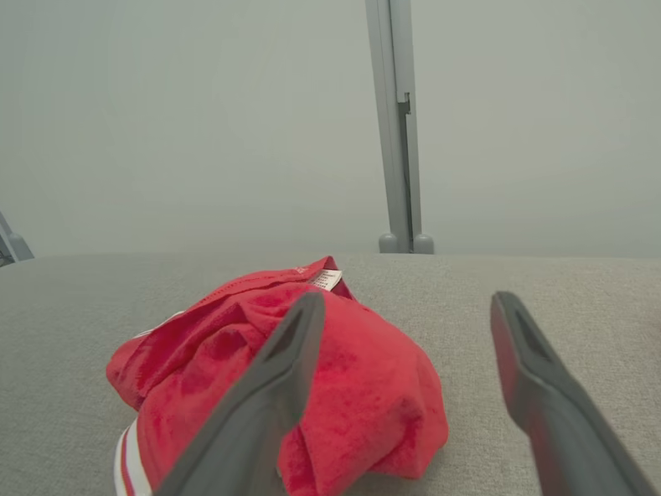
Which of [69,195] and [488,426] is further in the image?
[69,195]

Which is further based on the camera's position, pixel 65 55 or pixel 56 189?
pixel 56 189

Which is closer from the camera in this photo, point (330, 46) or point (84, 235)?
point (330, 46)

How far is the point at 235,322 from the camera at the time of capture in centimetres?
21.2

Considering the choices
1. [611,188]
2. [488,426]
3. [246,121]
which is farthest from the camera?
[246,121]

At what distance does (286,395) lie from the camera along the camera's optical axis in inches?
3.09

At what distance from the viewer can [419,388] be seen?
20.2 centimetres

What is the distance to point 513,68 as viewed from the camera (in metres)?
0.62

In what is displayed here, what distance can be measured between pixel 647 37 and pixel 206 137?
2.521 feet

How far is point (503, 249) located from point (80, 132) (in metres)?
0.90

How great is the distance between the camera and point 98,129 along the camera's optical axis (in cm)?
93.6

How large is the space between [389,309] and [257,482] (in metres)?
0.32

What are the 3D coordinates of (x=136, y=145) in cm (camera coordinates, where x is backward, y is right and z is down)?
(-92.6, -39.3, -20.8)

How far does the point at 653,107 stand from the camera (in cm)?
57.1

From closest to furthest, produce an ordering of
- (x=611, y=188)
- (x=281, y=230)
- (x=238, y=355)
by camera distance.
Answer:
(x=238, y=355), (x=611, y=188), (x=281, y=230)

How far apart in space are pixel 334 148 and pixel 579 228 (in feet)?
1.55

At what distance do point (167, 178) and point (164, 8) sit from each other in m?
0.32

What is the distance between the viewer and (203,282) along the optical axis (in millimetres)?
490

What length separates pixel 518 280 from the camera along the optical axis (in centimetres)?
40.2

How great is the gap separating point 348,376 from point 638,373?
22.6 centimetres

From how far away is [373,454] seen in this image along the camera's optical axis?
180 mm

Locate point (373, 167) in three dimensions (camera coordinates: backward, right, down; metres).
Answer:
(-0.782, 0.079, -0.149)

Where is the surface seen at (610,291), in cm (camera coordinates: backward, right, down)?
(-35.8, 26.5, 4.2)
